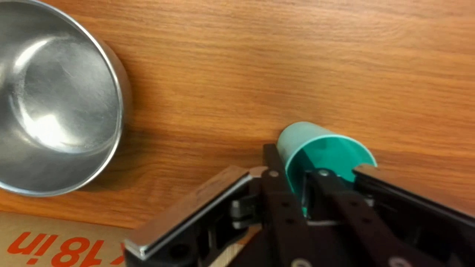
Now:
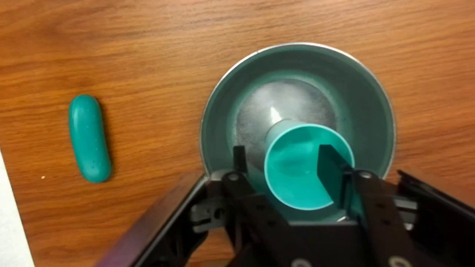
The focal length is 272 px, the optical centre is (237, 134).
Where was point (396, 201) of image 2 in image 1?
on the gripper
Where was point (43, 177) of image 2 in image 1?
out of view
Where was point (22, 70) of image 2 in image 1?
out of view
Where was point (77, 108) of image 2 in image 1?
out of view
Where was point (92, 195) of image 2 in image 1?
out of view
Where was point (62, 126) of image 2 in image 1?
out of view
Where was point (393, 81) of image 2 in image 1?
[197, 74]
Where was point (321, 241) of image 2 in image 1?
on the gripper
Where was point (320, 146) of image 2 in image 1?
moved
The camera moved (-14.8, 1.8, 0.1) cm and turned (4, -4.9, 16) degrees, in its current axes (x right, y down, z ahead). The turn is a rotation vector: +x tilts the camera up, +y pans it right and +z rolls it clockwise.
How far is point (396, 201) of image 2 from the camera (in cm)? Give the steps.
Same point in image 1: it moves with the camera, so can't triangulate
Estimated depth ≈ 11.5 cm
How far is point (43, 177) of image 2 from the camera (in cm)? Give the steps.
Same point in image 1: out of view, so can't triangulate
Estimated depth ≈ 24.6 cm
